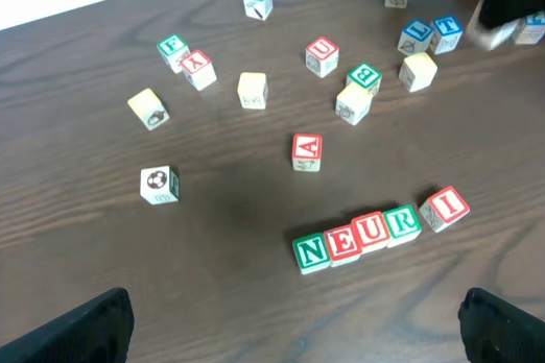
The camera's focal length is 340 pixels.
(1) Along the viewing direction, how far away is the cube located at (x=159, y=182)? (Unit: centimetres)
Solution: Approximately 34.9 centimetres.
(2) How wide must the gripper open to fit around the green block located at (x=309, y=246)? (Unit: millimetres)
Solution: Approximately 28 millimetres.
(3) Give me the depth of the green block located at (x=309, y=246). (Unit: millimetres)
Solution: Approximately 319 millimetres.
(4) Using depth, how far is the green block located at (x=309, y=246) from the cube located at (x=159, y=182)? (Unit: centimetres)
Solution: Approximately 16.8 centimetres.
